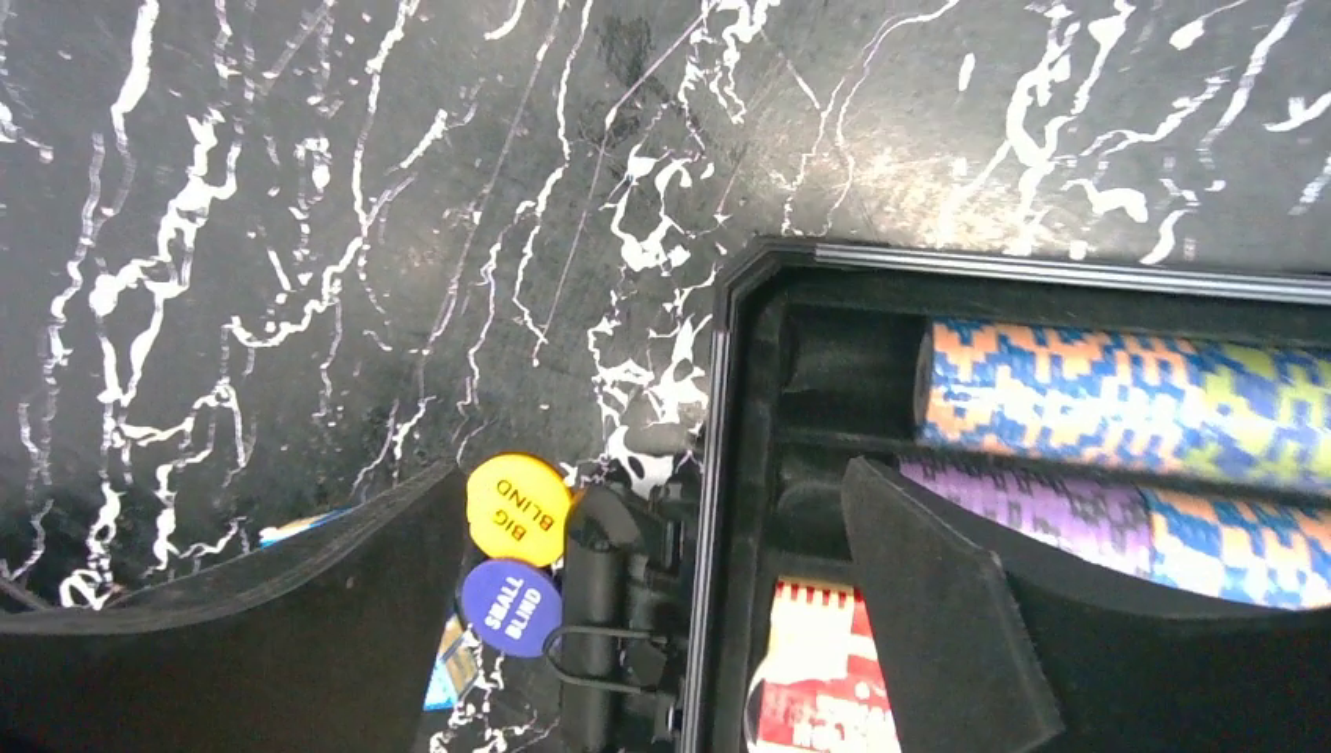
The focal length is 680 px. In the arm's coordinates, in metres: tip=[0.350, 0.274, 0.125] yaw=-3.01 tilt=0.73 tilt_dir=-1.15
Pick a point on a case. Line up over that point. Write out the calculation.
Case: at (824, 305)
Spot straight below the gripper: (713, 380)
Offset right in the picture ≈ 0.039 m
Offset up in the picture ≈ 0.030 m
Picture right, in the arm's axes = (cos(yaw), sin(yaw)) = (cos(-3.01), sin(-3.01)) = (-0.991, -0.131)
Picture up, in the arm's axes = (-sin(yaw), cos(yaw)) = (0.131, -0.991)
Move = offset right × picture right + offset up × picture up = 0.039 × (-0.991, -0.131) + 0.030 × (0.131, -0.991) = (-0.035, -0.035) m
Target = tip + move = (0.350, 0.274) + (-0.035, -0.035) = (0.315, 0.239) m
Length of the move = √((-0.035)² + (-0.035)²) = 0.049 m
Lined up before the move (within 0.02 m)? 0.049 ≥ 0.02, so no
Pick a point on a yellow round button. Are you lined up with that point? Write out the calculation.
Yellow round button: at (520, 498)
Spot straight below the gripper: (713, 380)
Offset right in the picture ≈ -0.078 m
Offset up in the picture ≈ -0.050 m
Picture right, in the arm's axes = (cos(yaw), sin(yaw)) = (cos(-3.01), sin(-3.01)) = (-0.991, -0.131)
Picture up, in the arm's axes = (-sin(yaw), cos(yaw)) = (0.131, -0.991)
Move = offset right × picture right + offset up × picture up = -0.078 × (-0.991, -0.131) + (-0.050) × (0.131, -0.991) = (0.071, 0.060) m
Target = tip + move = (0.350, 0.274) + (0.071, 0.060) = (0.421, 0.334) m
Length of the move = √(0.071² + 0.060²) = 0.093 m
Lined up (within 0.02 m)? 0.093 ≥ 0.02, so no
